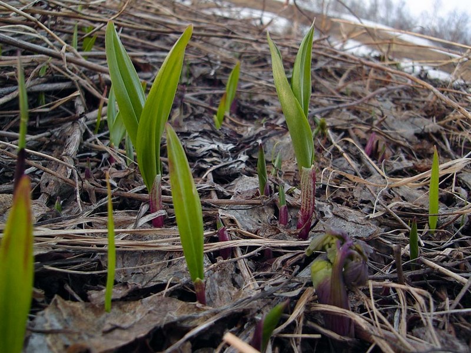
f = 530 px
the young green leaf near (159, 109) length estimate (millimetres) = 106
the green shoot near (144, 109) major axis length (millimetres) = 135
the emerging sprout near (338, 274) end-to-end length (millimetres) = 57
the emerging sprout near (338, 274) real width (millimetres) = 31
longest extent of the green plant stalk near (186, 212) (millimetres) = 100
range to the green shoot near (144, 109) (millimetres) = 330
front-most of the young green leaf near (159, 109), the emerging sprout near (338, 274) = emerging sprout
